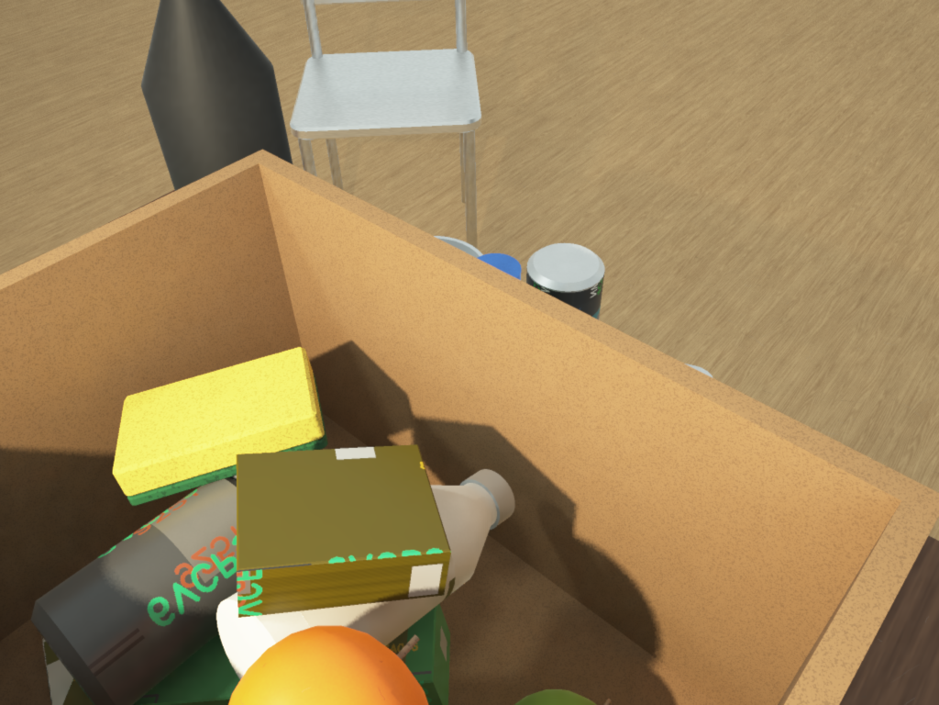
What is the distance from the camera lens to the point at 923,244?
7.006 ft

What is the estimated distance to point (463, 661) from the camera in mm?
460

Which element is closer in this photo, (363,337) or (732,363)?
(363,337)

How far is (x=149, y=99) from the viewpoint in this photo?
50.4cm

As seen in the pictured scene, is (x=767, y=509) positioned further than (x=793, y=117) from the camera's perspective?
No

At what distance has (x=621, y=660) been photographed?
1.503 ft

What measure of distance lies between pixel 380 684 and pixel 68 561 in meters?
0.332

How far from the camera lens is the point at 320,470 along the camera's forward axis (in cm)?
34.3

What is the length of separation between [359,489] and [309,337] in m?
0.233

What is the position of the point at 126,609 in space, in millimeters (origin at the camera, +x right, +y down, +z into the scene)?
(-155, 116, 348)

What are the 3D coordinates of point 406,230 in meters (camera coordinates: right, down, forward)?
(-0.033, -0.064, 0.407)

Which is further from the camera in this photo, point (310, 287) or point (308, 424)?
point (310, 287)

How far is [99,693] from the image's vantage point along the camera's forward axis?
33.9 centimetres

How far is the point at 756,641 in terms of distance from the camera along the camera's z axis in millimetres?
381

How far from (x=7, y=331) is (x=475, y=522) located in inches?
10.05

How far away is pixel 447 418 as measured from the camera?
1.552 ft

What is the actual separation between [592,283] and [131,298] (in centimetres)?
28.5
